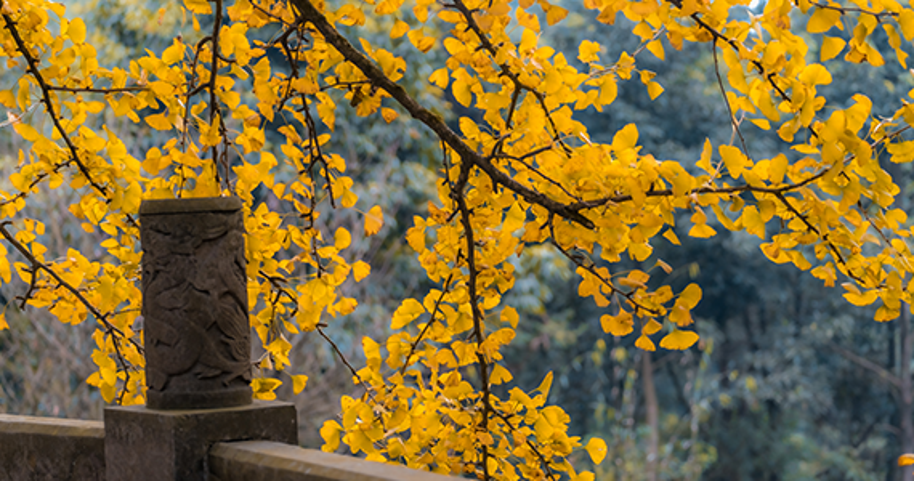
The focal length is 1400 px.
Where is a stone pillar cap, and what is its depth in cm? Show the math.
Pixel: (190, 206)
Edges: (140, 207), (241, 204)
Apparent size = √((241 - 140)² + (207 - 204)²) = 101 px
True size ≈ 20.0 cm
Depth = focal length · true size / apparent size = 1400 · 20.0 / 101 = 277.2 cm
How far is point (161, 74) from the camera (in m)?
3.172
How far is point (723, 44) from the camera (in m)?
2.682
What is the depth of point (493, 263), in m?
3.200
